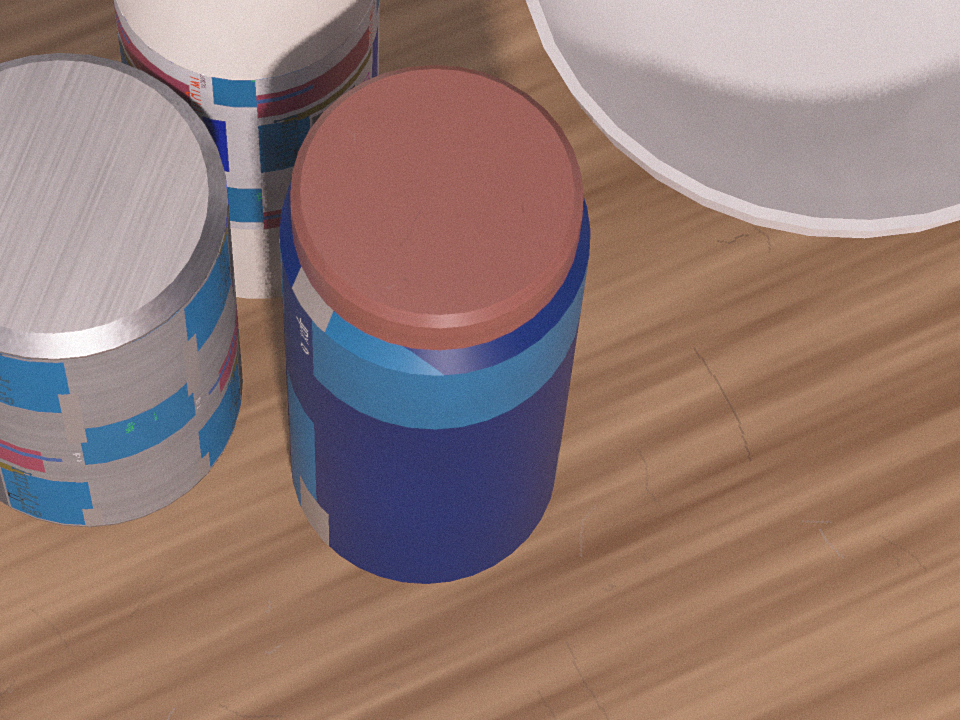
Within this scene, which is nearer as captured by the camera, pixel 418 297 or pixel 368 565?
pixel 418 297

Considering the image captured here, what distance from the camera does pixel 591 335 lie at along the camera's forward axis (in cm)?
82.9

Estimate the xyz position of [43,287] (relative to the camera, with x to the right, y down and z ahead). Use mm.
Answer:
(-93, -15, 708)

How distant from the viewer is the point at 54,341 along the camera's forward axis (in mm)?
704

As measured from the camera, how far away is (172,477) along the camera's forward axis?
78.8 centimetres

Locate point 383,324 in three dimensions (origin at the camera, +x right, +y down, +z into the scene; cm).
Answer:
(-1.9, -0.7, 66.6)

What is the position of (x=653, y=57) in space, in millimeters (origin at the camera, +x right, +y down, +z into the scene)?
(45, -78, 854)

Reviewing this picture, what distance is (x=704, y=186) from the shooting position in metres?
0.788

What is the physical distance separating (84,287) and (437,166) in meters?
0.086

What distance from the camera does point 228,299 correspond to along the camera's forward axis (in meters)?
0.749

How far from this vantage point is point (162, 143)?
723 millimetres

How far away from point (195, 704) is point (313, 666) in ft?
0.097

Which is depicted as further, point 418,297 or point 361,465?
point 361,465

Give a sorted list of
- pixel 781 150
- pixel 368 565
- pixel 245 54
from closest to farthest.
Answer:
pixel 245 54 < pixel 368 565 < pixel 781 150

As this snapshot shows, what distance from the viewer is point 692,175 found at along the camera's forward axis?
2.703ft

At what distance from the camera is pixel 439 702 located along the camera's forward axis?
789 millimetres

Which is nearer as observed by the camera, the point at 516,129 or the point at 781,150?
the point at 516,129

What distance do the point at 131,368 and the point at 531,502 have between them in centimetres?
10.9

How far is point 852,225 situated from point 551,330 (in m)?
0.128

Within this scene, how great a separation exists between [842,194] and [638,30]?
0.227 feet

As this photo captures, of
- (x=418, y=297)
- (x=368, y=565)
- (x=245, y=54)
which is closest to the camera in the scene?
(x=418, y=297)

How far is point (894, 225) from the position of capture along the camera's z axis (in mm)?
786

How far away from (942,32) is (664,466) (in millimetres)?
142
